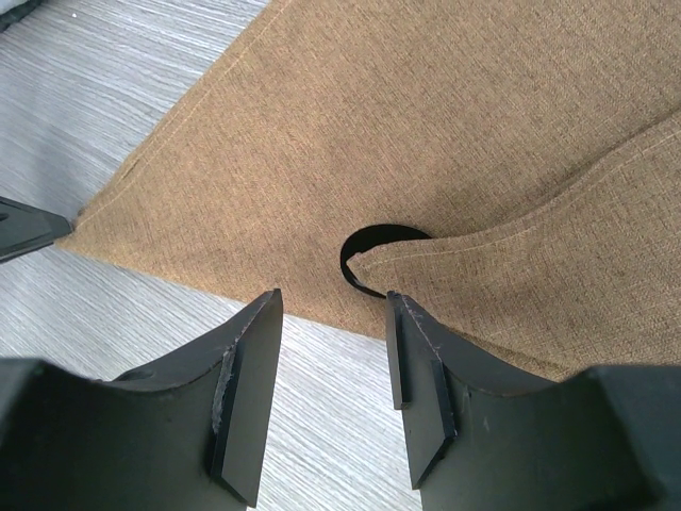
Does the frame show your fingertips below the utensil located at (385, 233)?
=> Yes.
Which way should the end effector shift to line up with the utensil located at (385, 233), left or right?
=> Should be right.
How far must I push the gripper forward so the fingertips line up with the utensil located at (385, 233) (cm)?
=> That'd be 5.9 cm.
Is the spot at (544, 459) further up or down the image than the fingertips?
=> In the image, the spot at (544, 459) appears further down.
